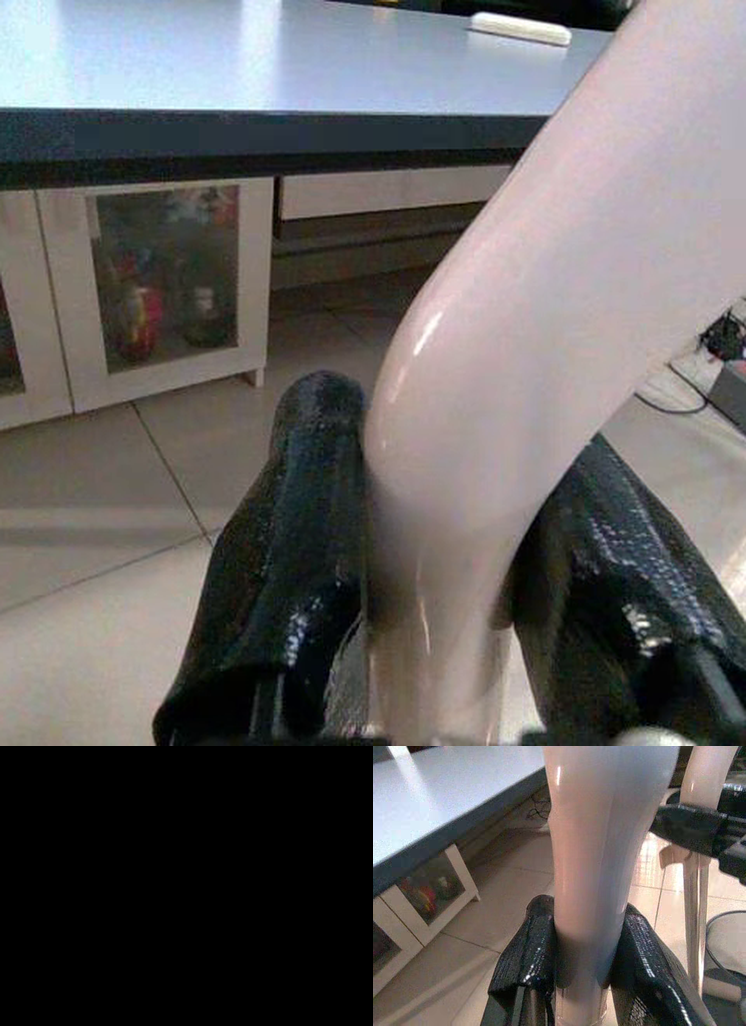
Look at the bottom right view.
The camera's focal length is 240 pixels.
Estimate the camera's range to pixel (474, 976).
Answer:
80.3 cm.
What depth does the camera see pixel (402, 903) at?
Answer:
81.3 cm.
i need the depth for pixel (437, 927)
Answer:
94.0 cm.
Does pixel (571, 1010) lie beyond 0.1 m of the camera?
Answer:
No.
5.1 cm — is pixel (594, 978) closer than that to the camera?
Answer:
No.
